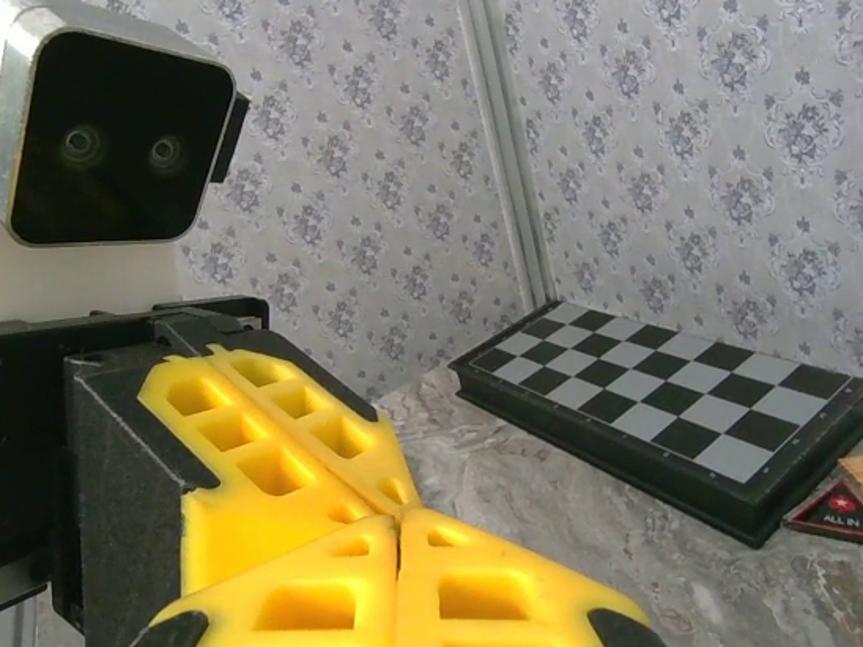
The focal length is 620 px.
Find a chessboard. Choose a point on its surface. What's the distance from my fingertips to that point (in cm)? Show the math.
Where the fingertips would meet: at (396, 543), depth ≈ 9.3 cm
Chessboard: at (728, 432), depth ≈ 49.3 cm
Forward = object depth − fingertip depth = 49.3 − 9.3 = 40.0 cm
Right of the fingertips ≈ 27.2 cm
Down from the fingertips ≈ 6.3 cm
Distance = √(forward² + right² + down²) = √(40.0² + 27.2² + 6.3²) = 48.8 cm
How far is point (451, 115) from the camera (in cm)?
79.9
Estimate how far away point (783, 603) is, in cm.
39.8
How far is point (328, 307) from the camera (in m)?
0.778
